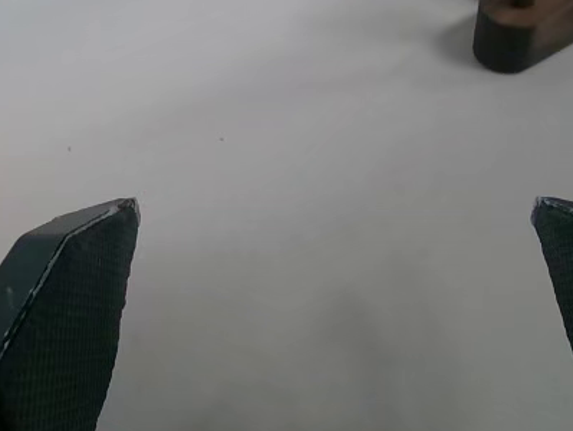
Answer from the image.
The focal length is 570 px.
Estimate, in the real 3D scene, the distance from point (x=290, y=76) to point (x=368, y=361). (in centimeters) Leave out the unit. 10.8
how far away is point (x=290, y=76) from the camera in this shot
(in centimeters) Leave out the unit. 20.1
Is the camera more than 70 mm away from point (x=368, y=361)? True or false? True.
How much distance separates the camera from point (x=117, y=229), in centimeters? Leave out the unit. 9.2
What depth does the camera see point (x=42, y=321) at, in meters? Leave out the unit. 0.067
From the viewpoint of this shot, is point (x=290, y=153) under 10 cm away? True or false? False.
